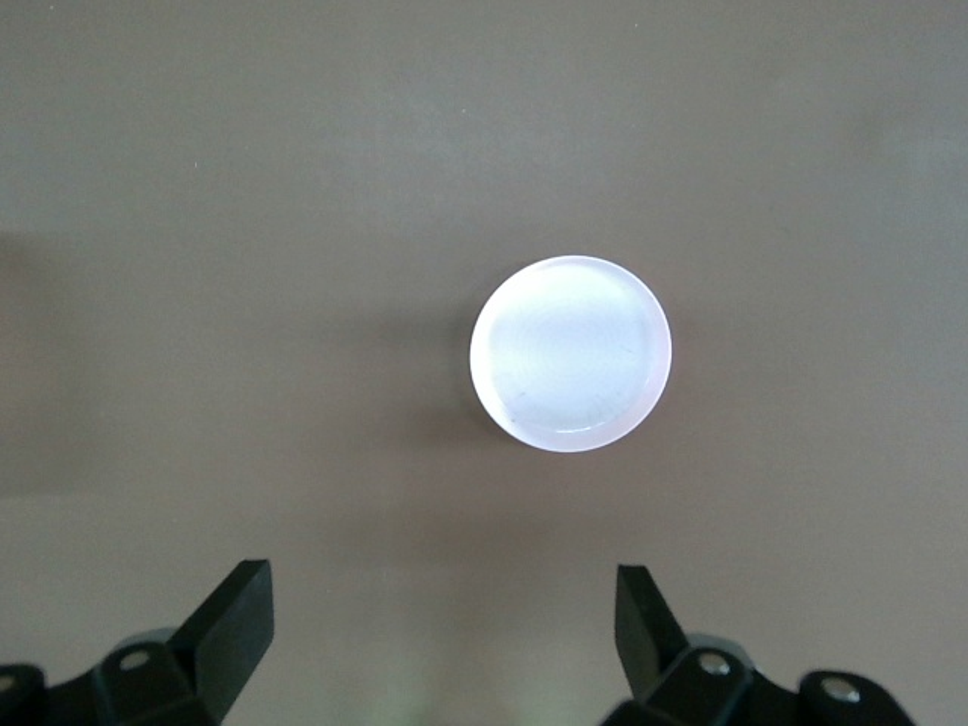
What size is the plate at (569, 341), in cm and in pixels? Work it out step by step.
Physical size ≈ 18.5 cm
Edge pixels: (471, 353), (670, 353)
Apparent size = 670 − 471 = 199 px
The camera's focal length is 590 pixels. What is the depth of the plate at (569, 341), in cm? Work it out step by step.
Distance from the camera = focal length × physical size / apparent size = 590 × 18.5 / 199 = 54.8 cm
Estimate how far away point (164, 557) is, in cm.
60.3
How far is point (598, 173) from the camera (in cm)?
52.3
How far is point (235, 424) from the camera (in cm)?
57.2
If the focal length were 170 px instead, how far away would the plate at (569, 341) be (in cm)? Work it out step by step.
Distance from the camera = focal length × physical size / apparent size = 170 × 18.5 / 199 = 15.8 cm
